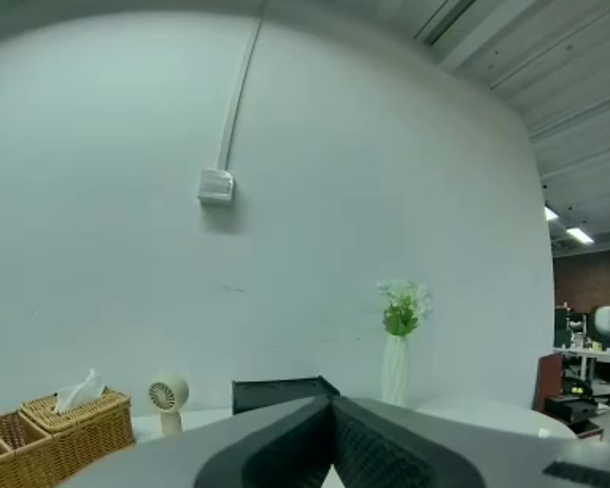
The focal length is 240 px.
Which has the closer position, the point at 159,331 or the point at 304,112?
the point at 159,331

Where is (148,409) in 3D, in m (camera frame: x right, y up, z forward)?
(-0.427, -0.419, 0.493)

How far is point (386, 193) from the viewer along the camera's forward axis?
2.709 ft

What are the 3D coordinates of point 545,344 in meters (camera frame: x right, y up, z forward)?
(1.378, -0.540, 0.909)

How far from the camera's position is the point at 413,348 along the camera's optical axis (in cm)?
71.0

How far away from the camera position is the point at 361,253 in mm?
745

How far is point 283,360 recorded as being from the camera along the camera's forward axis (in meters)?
0.613

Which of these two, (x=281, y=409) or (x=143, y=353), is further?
(x=143, y=353)

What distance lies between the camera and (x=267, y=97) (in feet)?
2.640

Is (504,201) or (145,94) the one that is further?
(504,201)

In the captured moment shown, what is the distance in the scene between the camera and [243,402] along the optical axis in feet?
1.465

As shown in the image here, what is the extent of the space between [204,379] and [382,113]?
1131 mm

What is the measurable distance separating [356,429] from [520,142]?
205.9 cm

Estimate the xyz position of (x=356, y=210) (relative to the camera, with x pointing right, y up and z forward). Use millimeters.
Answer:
(168, 112, 778)

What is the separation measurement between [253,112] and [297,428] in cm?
88.8

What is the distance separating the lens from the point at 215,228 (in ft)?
2.164

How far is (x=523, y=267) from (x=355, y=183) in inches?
40.58

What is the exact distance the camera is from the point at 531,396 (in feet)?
2.641

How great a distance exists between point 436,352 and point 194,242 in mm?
868

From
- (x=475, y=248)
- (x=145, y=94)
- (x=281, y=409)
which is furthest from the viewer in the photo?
(x=475, y=248)

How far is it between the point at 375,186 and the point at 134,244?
30.43 inches

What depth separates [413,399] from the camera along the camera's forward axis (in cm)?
65.3

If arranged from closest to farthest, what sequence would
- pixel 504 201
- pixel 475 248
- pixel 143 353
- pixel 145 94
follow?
pixel 143 353, pixel 145 94, pixel 475 248, pixel 504 201
